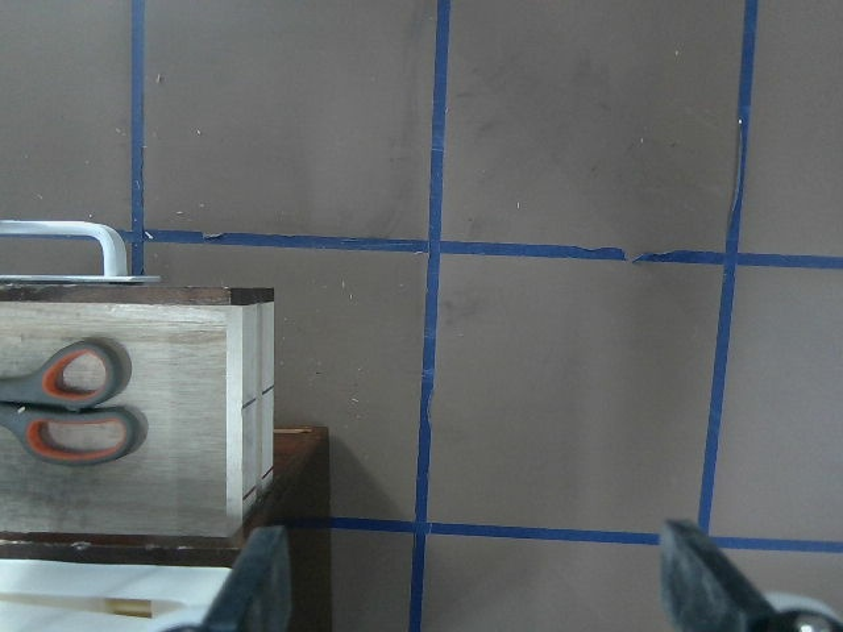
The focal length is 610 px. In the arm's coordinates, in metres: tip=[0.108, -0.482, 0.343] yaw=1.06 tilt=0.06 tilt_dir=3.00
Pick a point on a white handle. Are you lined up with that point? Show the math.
White handle: pixel (112, 246)
Going straight down, the gripper lands at: (452, 369)
Error right in the picture ~ -0.271 m
Error up in the picture ~ 0.108 m
Picture right, in the arm's axes = (cos(yaw), sin(yaw)) = (cos(1.06), sin(1.06)) = (0.489, 0.872)
Picture up, in the arm's axes = (-sin(yaw), cos(yaw)) = (-0.872, 0.489)
Move = error right * picture right + error up * picture up = -0.271 * (0.489, 0.872) + 0.108 * (-0.872, 0.489) = (-0.227, -0.184) m
Goal = tip + move = (0.108, -0.482) + (-0.227, -0.184) = (-0.119, -0.666) m
Distance to move = sqrt((-0.227)**2 + (-0.184)**2) = 0.292 m
Lined up (within 0.02 m)? 0.292 >= 0.02, so no
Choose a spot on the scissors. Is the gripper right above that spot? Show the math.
Scissors: pixel (50, 415)
Going straight down, the gripper lands at: (452, 369)
Error right in the picture ~ -0.233 m
Error up in the picture ~ 0.000 m
Picture right, in the arm's axes = (cos(yaw), sin(yaw)) = (cos(1.06), sin(1.06)) = (0.489, 0.872)
Picture up, in the arm's axes = (-sin(yaw), cos(yaw)) = (-0.872, 0.489)
Move = error right * picture right + error up * picture up = -0.233 * (0.489, 0.872) + 0.000 * (-0.872, 0.489) = (-0.114, -0.203) m
Goal = tip + move = (0.108, -0.482) + (-0.114, -0.203) = (-0.006, -0.685) m
Distance to move = sqrt((-0.114)**2 + (-0.203)**2) = 0.233 m
Lined up (within 0.02 m)? 0.233 >= 0.02, so no
